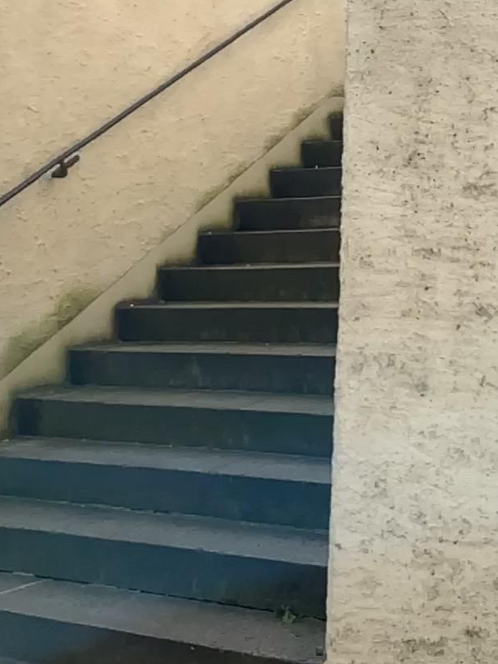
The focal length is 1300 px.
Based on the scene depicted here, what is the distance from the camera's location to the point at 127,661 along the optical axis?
408 centimetres

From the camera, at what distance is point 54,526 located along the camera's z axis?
4819 millimetres

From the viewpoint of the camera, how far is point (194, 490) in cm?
484

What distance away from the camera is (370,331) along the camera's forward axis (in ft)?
10.4

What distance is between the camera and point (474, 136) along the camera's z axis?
3115mm

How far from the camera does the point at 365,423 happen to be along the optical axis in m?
3.19
